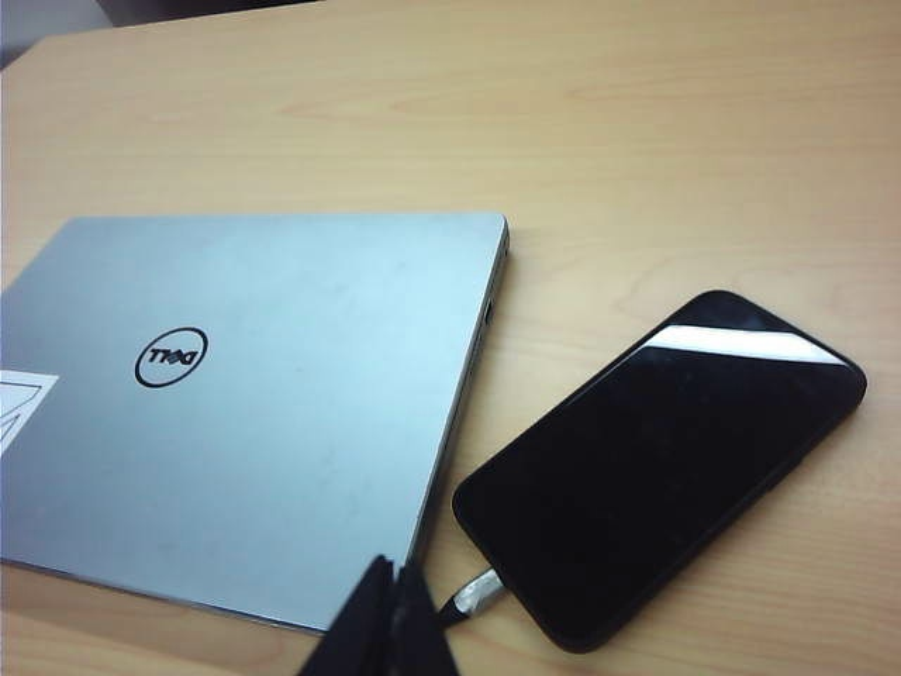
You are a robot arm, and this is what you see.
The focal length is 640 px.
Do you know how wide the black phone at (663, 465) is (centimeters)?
About 8.1 cm, judging by the image.
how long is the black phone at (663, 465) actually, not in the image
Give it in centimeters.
About 16.4 cm, I think.
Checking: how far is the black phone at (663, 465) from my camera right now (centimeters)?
24.8 cm.
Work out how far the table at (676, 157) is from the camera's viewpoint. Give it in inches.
The table at (676, 157) sits about 15.3 in away.
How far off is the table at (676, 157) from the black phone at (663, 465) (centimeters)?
21.7 cm
